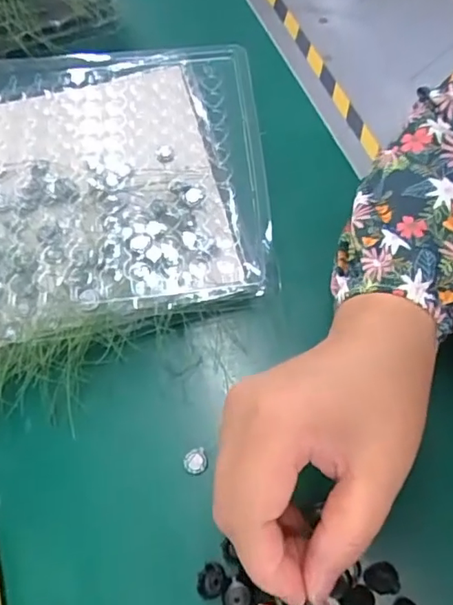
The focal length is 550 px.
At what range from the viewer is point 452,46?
59.17 inches

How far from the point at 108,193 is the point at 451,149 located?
210 mm

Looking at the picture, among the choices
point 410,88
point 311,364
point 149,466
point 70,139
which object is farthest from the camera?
point 410,88

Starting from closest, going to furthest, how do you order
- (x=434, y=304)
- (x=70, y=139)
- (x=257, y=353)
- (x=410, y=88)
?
1. (x=434, y=304)
2. (x=257, y=353)
3. (x=70, y=139)
4. (x=410, y=88)

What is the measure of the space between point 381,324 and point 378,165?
0.459ft

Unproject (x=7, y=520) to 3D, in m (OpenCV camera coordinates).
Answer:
(-0.116, 0.116, 0.305)

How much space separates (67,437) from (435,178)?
25.1 cm

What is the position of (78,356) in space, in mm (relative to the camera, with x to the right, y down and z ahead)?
(-84, 31, 321)

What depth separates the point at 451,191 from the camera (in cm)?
28.5

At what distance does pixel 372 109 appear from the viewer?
1.437 meters

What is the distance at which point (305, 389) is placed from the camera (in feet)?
0.653

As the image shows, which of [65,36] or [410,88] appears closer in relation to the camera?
[65,36]

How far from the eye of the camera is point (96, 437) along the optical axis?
0.315 meters

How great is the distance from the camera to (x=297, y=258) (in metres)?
0.366

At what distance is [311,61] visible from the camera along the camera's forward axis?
1512 millimetres

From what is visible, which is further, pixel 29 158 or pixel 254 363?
pixel 29 158

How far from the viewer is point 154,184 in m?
0.358

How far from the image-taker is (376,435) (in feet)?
0.659

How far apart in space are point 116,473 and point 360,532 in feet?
0.509

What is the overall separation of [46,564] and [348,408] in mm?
192

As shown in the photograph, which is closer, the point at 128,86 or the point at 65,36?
the point at 128,86

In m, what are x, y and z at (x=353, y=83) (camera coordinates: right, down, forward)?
(0.355, -0.607, 1.473)

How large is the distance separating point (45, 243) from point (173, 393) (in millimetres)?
122
